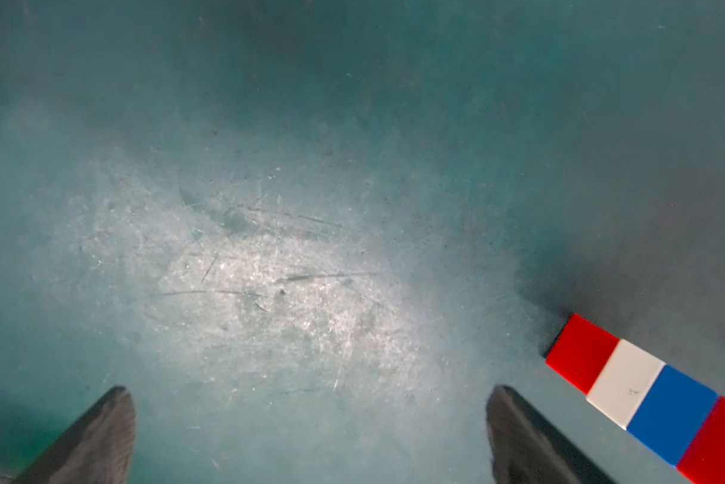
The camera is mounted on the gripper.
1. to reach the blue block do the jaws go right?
yes
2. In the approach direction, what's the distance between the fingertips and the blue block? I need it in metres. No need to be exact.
0.04 meters
